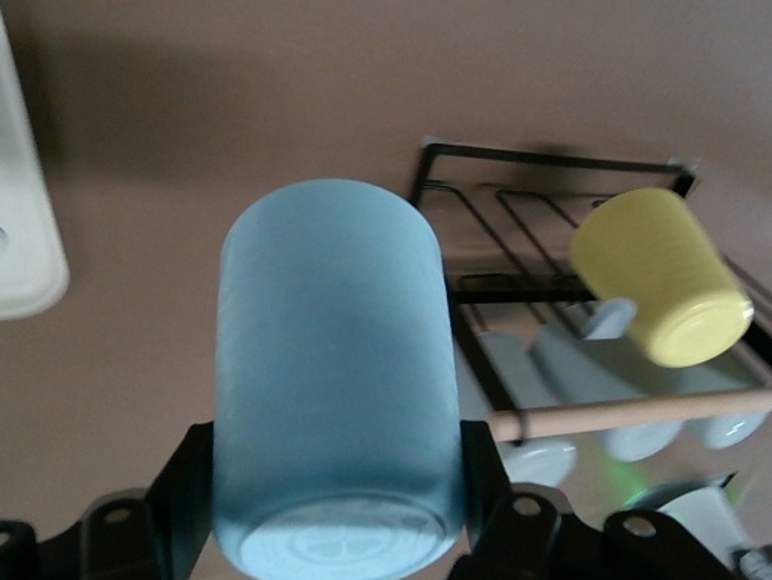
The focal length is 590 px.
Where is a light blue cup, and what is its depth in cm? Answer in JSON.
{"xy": [337, 441], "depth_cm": 11.4}
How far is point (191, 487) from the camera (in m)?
0.134
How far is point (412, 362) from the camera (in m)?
0.131
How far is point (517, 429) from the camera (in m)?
0.276
